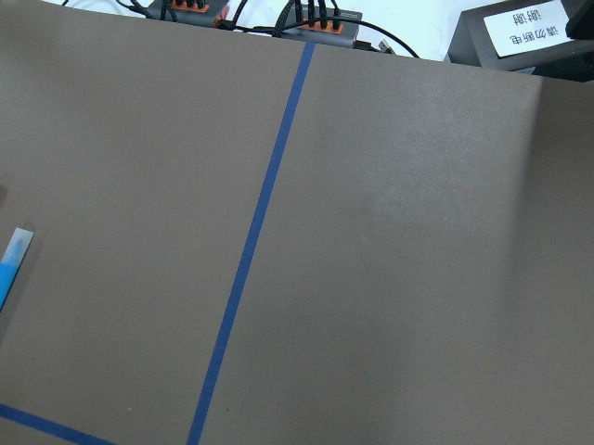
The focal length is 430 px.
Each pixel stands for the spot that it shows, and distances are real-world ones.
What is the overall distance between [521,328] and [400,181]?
15.5cm

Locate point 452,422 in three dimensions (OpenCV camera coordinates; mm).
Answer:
(120, 156, 331)

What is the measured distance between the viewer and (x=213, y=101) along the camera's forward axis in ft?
1.38

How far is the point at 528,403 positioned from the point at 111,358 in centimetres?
34.3

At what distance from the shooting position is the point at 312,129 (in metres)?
0.40

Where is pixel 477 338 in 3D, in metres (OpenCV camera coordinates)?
(0.144, 0.095, 0.343)

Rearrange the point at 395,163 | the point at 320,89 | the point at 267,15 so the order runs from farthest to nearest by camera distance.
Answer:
the point at 267,15 → the point at 320,89 → the point at 395,163

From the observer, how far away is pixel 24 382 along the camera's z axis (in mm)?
377

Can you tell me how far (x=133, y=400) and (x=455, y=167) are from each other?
34.4cm

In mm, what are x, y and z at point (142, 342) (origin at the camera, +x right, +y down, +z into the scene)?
(-135, 106, 373)

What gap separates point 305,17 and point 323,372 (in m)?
0.40

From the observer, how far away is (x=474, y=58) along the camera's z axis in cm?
44.4

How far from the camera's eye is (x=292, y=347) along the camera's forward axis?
0.36 m

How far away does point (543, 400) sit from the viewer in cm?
32.7

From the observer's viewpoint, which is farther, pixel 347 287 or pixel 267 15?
pixel 267 15

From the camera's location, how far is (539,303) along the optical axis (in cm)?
34.4

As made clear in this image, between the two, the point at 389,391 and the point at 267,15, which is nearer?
the point at 389,391

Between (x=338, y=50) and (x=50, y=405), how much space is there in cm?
41.7

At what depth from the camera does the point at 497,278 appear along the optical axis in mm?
352

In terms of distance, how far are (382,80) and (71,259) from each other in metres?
0.34

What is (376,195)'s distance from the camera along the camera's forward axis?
0.38 meters

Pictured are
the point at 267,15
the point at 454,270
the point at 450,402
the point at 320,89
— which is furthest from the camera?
the point at 267,15

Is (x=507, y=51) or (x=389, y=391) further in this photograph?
(x=507, y=51)
